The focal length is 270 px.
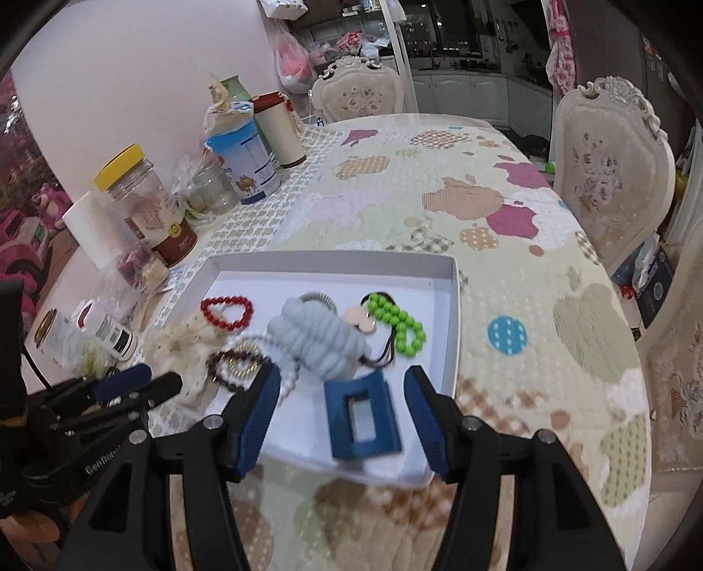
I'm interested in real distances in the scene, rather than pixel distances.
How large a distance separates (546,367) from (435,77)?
3.22 metres

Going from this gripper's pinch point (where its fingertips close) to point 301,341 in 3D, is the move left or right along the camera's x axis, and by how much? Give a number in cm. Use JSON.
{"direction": "left", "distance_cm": 3.3}

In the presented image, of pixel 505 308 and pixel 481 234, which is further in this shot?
pixel 481 234

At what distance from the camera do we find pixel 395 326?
9.61 inches

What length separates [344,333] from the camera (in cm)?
21.2

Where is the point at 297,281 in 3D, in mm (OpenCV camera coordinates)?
(-52, -23, 325)

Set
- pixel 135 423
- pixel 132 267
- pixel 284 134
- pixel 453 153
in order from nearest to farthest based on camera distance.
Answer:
pixel 135 423, pixel 132 267, pixel 453 153, pixel 284 134

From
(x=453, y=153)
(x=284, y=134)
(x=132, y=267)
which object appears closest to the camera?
(x=132, y=267)

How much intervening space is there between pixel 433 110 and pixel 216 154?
298.9cm

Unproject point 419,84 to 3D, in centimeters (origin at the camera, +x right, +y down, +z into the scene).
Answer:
(88.1, -237.8, 214.8)

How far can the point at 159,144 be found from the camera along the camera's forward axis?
1.635 ft

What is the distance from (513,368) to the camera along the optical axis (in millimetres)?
193

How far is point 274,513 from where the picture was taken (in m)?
0.17

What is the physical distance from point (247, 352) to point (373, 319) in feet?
0.44

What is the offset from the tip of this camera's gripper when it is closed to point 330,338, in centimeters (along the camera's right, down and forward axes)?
(-0.9, -0.6, 8.1)

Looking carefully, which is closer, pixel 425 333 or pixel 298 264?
pixel 425 333

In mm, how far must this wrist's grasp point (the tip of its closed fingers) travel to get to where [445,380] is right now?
111

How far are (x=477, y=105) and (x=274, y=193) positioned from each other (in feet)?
10.10

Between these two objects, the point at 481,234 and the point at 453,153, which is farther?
the point at 453,153

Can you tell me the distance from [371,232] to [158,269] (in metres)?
0.37

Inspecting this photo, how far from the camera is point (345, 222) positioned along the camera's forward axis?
0.38 m

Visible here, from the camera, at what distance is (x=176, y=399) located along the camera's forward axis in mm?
234

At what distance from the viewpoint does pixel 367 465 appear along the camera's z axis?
7.06 inches

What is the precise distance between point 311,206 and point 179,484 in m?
0.45

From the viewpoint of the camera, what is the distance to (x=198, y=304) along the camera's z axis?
354mm

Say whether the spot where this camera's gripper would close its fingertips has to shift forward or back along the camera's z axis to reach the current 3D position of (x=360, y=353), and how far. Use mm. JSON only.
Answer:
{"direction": "forward", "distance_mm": 92}

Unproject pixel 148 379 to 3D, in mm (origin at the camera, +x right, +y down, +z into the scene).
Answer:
(-163, 67, 180)
